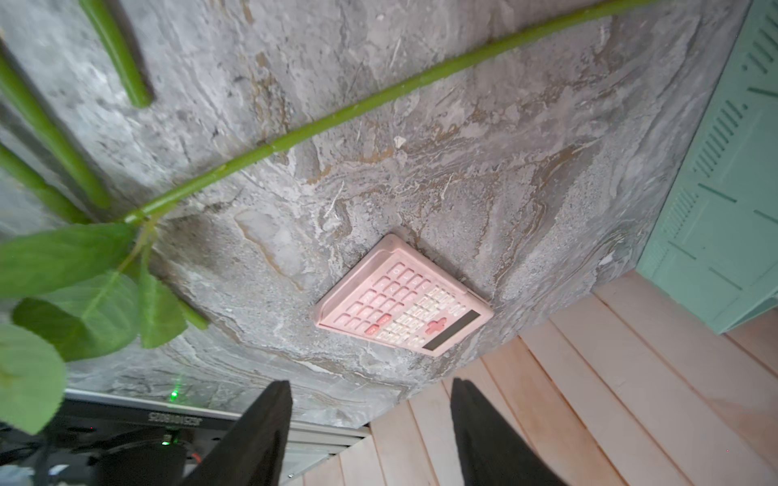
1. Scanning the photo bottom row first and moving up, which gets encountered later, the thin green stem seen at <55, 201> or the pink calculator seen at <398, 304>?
the thin green stem
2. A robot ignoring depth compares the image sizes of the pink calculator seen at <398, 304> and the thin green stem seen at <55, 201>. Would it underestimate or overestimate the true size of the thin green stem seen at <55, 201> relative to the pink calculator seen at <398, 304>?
overestimate
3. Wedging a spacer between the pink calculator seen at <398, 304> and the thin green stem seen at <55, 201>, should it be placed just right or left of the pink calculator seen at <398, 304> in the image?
left
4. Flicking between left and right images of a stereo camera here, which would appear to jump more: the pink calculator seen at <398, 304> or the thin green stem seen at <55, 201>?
the thin green stem
